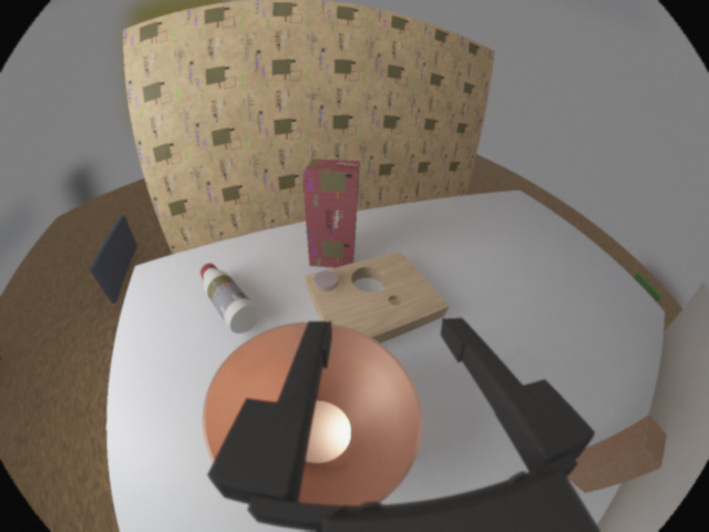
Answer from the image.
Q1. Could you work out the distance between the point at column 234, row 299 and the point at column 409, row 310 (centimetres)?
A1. 21.9cm.

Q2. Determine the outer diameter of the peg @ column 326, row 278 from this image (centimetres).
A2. 3.2cm.

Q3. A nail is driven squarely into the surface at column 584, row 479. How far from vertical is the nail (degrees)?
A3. 90°.

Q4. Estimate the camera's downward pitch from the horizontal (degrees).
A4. 41°.

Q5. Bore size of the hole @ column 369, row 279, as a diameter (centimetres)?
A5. 5.2cm.

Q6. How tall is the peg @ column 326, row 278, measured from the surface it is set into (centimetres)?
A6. 0.9cm.

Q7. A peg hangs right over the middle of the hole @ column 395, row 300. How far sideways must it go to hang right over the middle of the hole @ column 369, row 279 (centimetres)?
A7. 5.0cm.

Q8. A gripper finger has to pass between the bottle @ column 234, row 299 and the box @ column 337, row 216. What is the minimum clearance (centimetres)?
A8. 11.7cm.

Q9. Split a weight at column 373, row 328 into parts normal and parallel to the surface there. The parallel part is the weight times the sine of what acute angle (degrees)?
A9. 1°.

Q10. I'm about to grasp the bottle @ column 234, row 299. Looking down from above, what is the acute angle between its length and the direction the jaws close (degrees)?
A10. 42°.

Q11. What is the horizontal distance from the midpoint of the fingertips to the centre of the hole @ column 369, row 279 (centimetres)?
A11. 16.8cm.

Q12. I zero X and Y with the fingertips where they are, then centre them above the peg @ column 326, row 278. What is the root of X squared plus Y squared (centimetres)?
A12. 16.5cm.

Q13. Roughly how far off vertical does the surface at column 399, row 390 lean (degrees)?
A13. 29°.

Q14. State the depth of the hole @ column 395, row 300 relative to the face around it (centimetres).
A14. 0.8cm.

